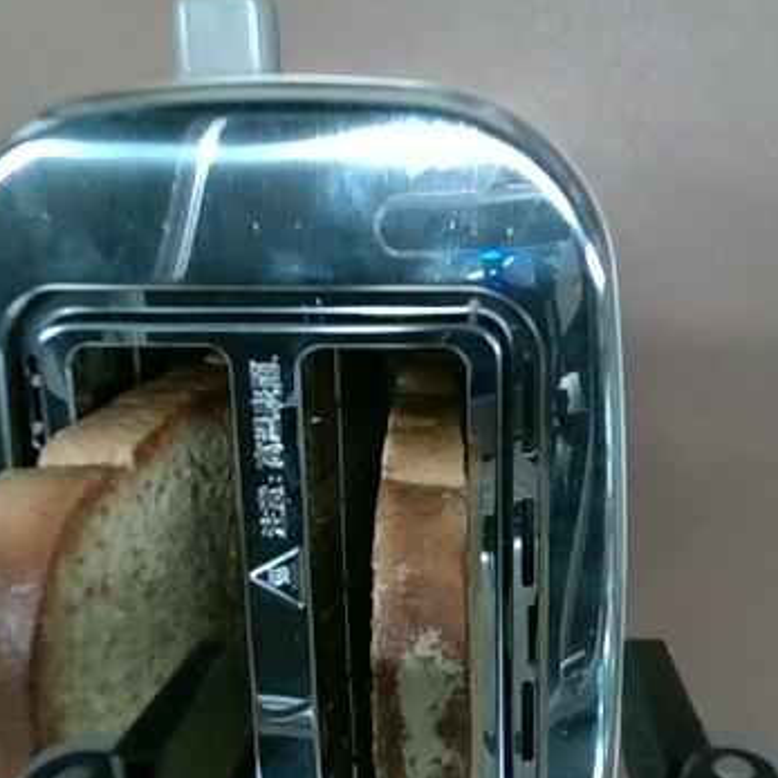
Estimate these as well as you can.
1. To point the jaws dead-on at the toaster at pixel x=288, y=225, how much should they move horizontally and vertically in the gripper frame, in centimetres? Use signs: + is right and down.
(-3.0, -8.5)
2. Forward gap along the gripper's pointing direction between gripper tips and the toaster at pixel x=288, y=225, in centimetres?
2.1
